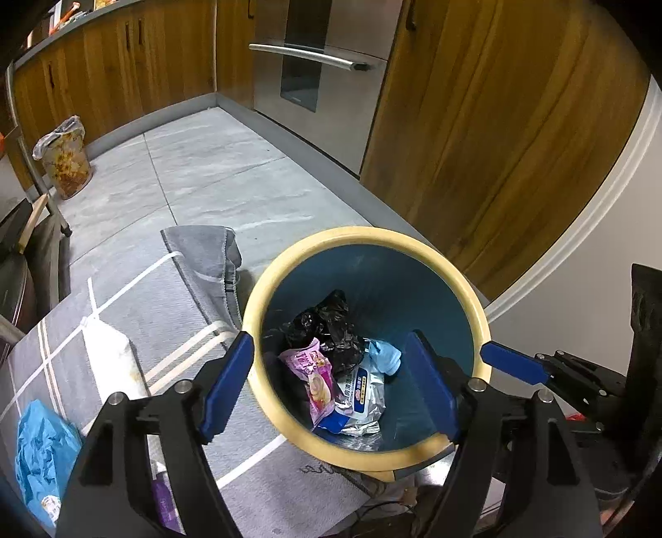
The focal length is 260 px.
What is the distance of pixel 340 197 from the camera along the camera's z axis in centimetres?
72.9

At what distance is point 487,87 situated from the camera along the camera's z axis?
0.854 ft

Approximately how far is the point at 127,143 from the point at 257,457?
1.41 metres

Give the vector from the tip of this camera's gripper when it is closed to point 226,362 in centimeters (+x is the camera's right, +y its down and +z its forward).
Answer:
(-3.7, -0.1, -4.5)

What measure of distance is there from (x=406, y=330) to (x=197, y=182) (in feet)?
2.44

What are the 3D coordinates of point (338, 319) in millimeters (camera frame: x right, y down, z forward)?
(14, 67, 350)

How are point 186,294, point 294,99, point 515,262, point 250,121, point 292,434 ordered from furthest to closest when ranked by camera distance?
point 250,121, point 294,99, point 515,262, point 186,294, point 292,434

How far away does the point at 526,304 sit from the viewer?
11.51 inches

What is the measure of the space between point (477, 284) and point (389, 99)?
42.7 centimetres

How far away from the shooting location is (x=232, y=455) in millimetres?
171

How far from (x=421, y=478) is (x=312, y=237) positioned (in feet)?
1.54

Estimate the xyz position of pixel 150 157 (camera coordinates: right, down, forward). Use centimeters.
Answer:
(-73.1, -47.3, 78.5)

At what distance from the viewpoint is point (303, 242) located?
272mm

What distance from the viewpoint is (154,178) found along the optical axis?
709 mm

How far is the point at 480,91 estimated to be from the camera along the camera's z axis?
10.87 inches

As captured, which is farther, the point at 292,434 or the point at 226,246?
the point at 226,246

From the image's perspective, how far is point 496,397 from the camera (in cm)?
6.4

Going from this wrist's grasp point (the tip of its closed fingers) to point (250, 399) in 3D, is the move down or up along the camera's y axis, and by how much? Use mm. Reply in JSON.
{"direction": "down", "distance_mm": 81}

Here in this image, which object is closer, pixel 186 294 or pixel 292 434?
pixel 292 434

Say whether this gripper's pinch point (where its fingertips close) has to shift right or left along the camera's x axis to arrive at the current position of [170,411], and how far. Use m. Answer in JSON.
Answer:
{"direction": "left", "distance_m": 0.047}

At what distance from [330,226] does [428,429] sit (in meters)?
0.54

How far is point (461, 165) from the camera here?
0.39 m

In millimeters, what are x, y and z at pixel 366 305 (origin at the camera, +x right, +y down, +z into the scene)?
(61, 53, 397)

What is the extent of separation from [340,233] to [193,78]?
130.6cm

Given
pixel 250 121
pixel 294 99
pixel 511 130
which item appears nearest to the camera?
pixel 511 130

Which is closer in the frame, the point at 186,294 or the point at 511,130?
the point at 186,294

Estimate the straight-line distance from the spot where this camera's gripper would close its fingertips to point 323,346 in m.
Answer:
0.22
